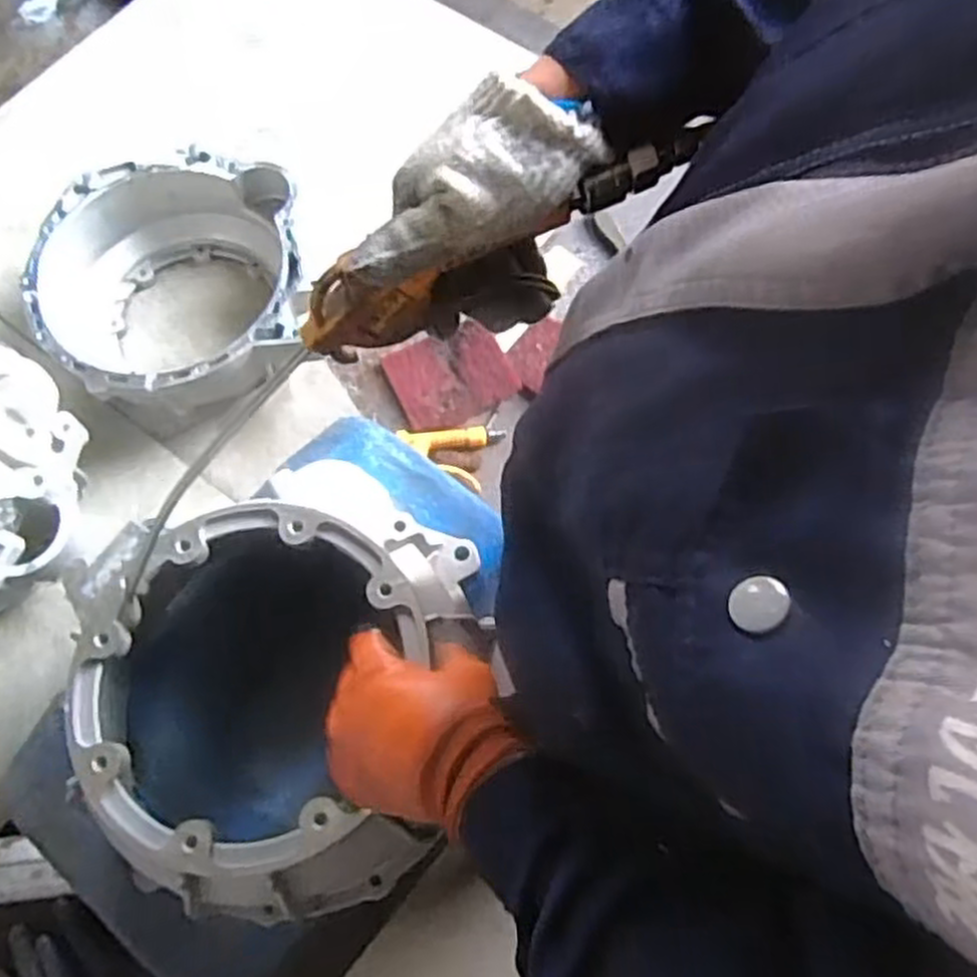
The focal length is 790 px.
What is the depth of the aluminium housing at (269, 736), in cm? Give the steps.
Endpoints: (269, 498), (269, 924)
Physical size ≈ 31.0 cm
Apparent size = 924 − 498 = 426 px
Depth = focal length × physical size ÷ apparent size = 790 × 31.0 ÷ 426 = 57.5 cm
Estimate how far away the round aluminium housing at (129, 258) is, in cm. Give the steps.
Endpoints: (166, 158), (164, 434)
Physical size ≈ 35.1 cm
Apparent size = √((166 − 164)² + (434 − 158)²) = 276 px
Depth = focal length × physical size ÷ apparent size = 790 × 35.1 ÷ 276 = 100.5 cm
